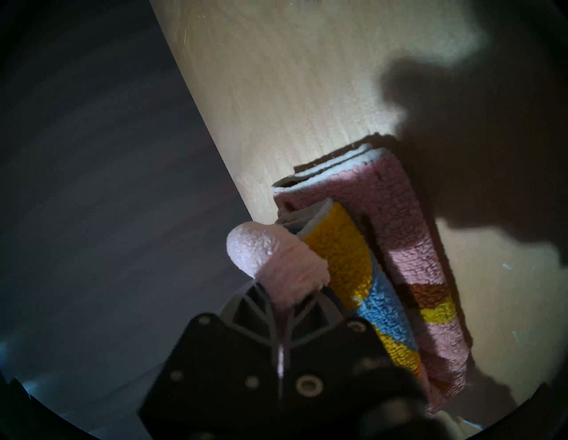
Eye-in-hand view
the camera and pixel (155, 299) more than 0.4 metres apart?
A) No B) Yes
-> B
the camera and pixel (393, 104) more than 0.05 metres apart?
A) No B) Yes
-> B
the camera and pixel (363, 155) more than 0.2 metres apart?
A) No B) Yes
-> A
the camera and pixel (432, 356) more than 0.22 metres apart?
A) No B) Yes
-> A
the camera and pixel (436, 198) more than 0.2 metres apart?
A) No B) Yes
-> A
